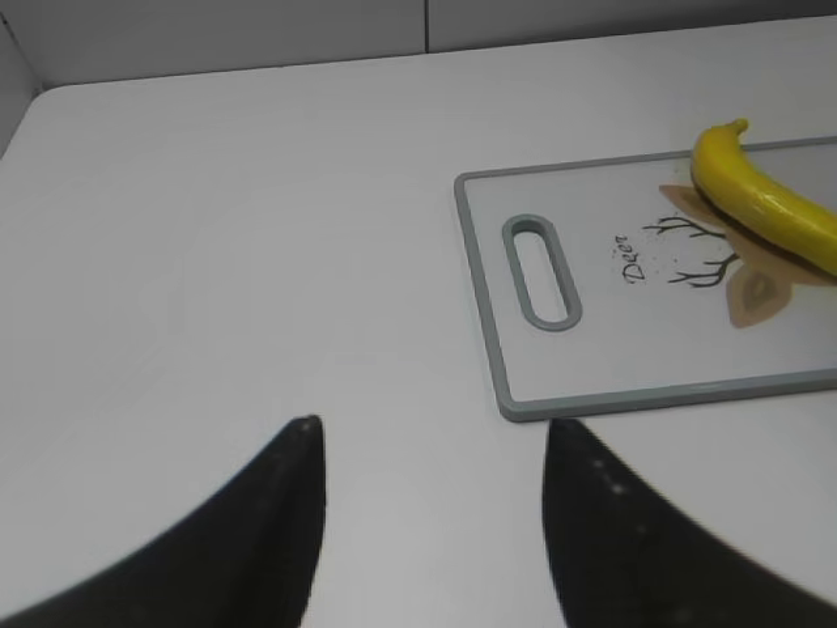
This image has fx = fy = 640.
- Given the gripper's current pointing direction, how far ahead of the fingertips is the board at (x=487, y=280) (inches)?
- 12.6in
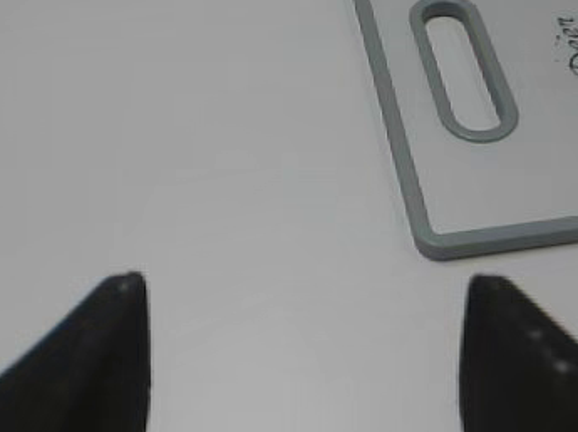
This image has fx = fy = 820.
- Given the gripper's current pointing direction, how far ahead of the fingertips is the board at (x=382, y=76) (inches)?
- 12.7in
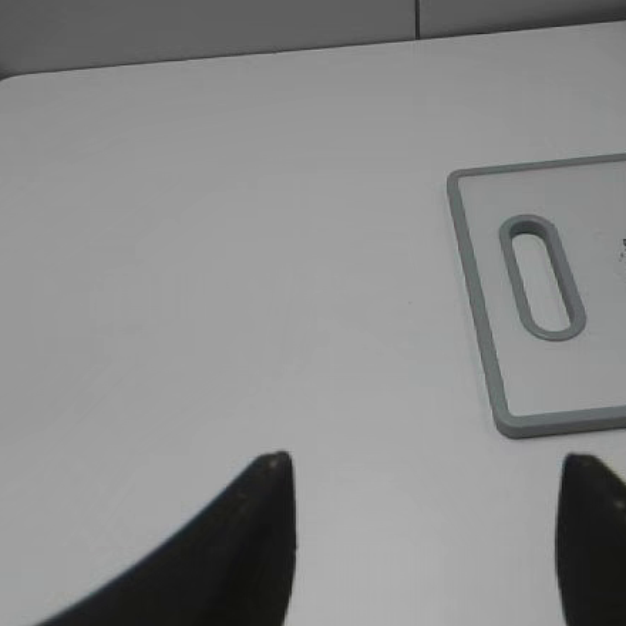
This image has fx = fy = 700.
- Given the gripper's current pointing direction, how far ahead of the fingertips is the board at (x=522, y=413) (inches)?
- 9.4in
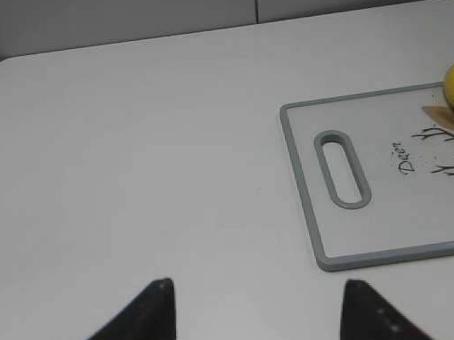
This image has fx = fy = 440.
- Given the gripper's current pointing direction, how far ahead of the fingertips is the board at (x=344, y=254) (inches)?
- 9.3in
